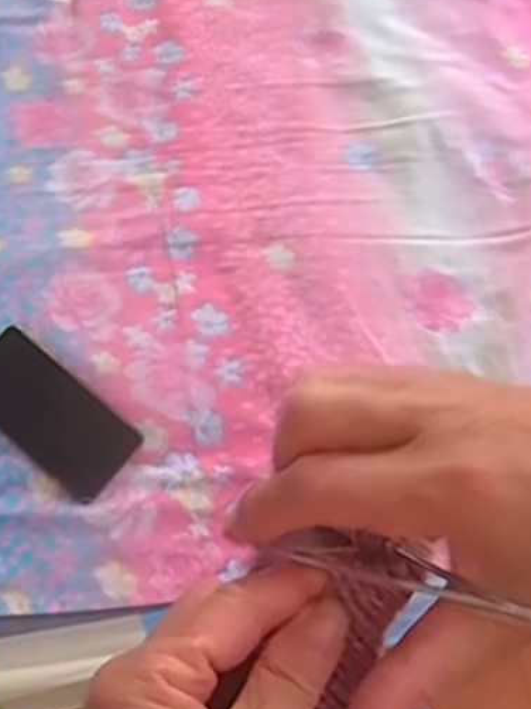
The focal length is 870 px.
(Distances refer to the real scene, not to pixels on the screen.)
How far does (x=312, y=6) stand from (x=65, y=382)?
1.633 ft

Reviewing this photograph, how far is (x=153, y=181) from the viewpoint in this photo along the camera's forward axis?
84.9 centimetres

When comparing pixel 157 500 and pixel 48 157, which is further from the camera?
pixel 48 157

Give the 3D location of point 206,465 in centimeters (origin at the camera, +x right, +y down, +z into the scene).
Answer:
(-5.2, 9.6, 76.9)

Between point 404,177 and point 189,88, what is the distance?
0.801ft

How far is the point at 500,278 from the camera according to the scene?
2.780 feet

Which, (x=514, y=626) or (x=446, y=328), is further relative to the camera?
(x=446, y=328)

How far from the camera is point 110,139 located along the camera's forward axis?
2.870 feet

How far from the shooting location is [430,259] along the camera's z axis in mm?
842

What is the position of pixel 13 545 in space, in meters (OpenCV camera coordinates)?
(-0.214, 0.161, 0.736)

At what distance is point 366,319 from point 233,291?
0.414 ft

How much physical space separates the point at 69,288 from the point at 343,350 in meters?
0.260

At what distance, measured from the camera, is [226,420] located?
0.780 meters

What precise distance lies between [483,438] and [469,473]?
0.013 metres

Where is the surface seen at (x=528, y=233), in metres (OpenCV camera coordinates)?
(0.254, -0.118, 0.863)

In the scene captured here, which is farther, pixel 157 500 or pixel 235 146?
pixel 235 146

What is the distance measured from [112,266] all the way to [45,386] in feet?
0.440

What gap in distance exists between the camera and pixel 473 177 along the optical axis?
886 millimetres

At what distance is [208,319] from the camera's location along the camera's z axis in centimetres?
81.1

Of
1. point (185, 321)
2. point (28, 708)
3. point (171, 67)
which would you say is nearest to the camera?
point (28, 708)

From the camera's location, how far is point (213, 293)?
0.823 meters

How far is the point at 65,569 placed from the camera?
0.736 metres

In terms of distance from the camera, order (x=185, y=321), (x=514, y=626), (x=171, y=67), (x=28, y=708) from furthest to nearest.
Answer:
(x=171, y=67) > (x=185, y=321) > (x=28, y=708) > (x=514, y=626)
